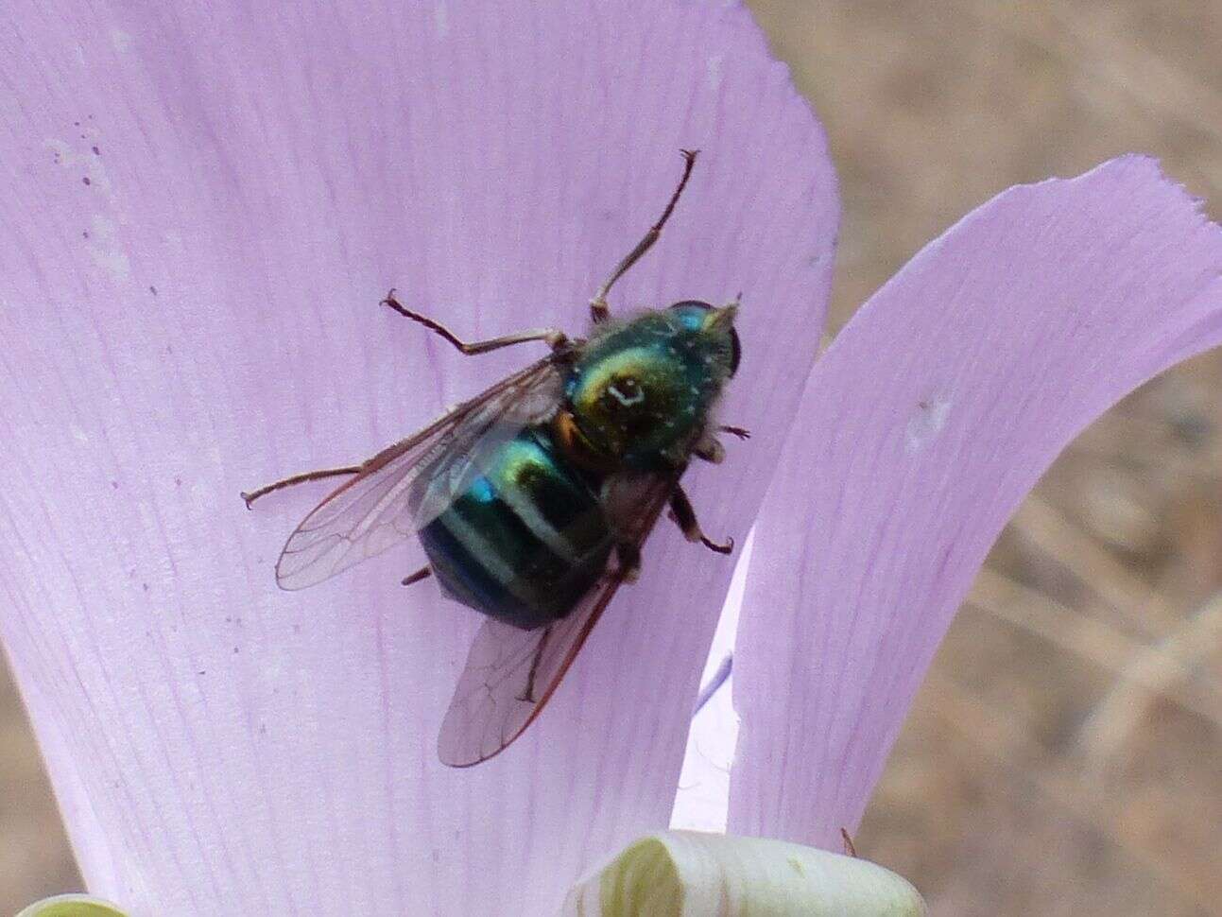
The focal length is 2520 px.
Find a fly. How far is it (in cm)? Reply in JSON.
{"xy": [535, 493], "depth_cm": 5.8}
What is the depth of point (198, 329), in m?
0.050
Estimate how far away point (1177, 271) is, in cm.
5.3
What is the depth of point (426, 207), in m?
0.050
